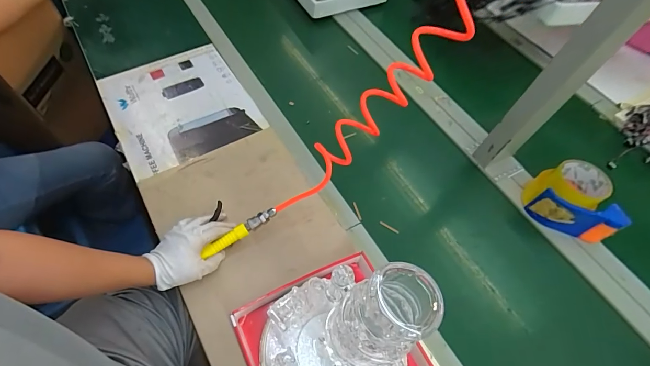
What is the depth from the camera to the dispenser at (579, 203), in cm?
64.0
